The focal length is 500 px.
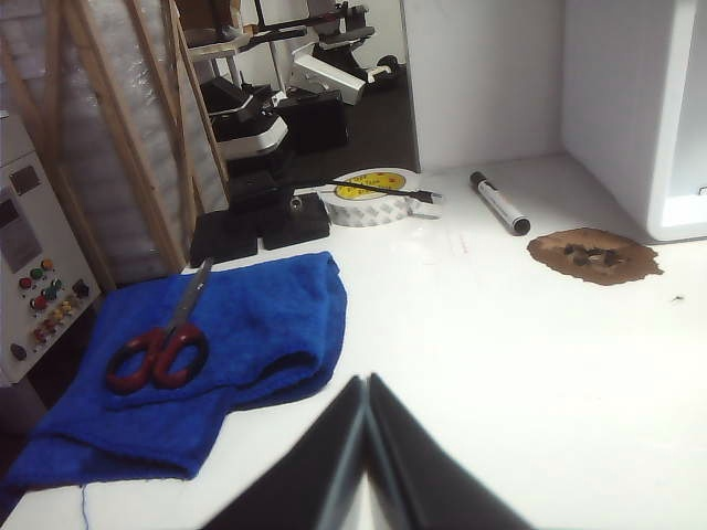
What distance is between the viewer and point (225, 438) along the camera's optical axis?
0.334 meters

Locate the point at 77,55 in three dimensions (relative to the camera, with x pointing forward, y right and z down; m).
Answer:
(1.570, -0.892, -0.661)

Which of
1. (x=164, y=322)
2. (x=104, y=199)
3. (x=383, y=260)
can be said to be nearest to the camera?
(x=164, y=322)

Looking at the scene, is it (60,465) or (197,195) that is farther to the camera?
(197,195)

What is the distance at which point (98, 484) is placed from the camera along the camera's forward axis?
32.3 cm

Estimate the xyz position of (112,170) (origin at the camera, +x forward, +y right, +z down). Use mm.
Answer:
(1780, -888, -341)

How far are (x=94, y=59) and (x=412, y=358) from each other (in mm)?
1651

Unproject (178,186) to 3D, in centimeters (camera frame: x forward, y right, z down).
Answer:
(203.3, -74.9, -32.8)

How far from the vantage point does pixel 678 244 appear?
1.376 ft

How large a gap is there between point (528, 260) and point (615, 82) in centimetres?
18.5

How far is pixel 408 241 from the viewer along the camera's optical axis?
0.517 m

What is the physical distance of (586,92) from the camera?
53.9 cm

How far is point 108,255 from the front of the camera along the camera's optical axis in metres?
1.965

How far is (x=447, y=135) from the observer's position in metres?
0.657

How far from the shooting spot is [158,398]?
13.64 inches

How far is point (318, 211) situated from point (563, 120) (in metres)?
0.326

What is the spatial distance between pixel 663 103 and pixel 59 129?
1852mm

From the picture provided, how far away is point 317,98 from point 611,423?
2.924m

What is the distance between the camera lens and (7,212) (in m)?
1.424

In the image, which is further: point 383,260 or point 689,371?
point 383,260

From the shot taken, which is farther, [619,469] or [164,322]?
[164,322]

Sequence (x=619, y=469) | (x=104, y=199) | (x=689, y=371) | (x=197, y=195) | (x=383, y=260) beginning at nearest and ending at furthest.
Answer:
(x=619, y=469) → (x=689, y=371) → (x=383, y=260) → (x=104, y=199) → (x=197, y=195)

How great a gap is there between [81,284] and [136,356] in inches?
61.07
